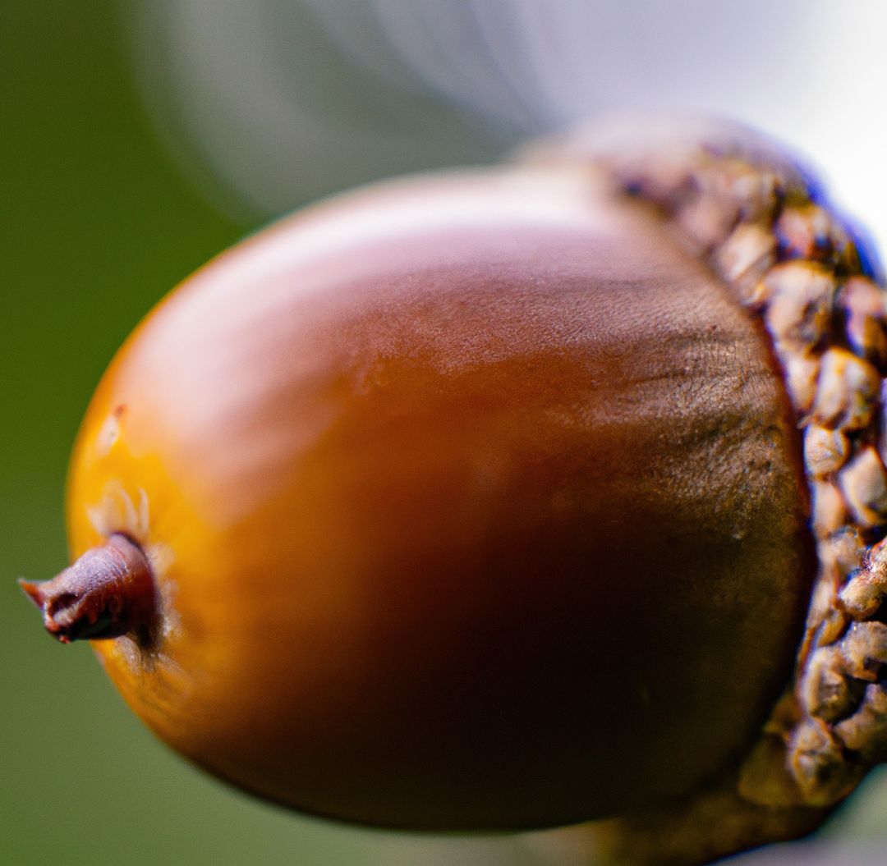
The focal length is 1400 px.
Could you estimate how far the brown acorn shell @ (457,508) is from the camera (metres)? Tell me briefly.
The camera is 0.029 m from the brown acorn shell @ (457,508).
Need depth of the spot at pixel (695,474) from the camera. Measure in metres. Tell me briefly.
0.030 m, roughly.
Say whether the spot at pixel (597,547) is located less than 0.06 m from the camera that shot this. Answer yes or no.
yes
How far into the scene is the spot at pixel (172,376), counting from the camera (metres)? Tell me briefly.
Approximately 0.031 m.
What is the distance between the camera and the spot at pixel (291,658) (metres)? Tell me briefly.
Looks like 0.029 m.
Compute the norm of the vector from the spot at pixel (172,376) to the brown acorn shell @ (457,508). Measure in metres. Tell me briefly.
Around 0.007 m, point to point.
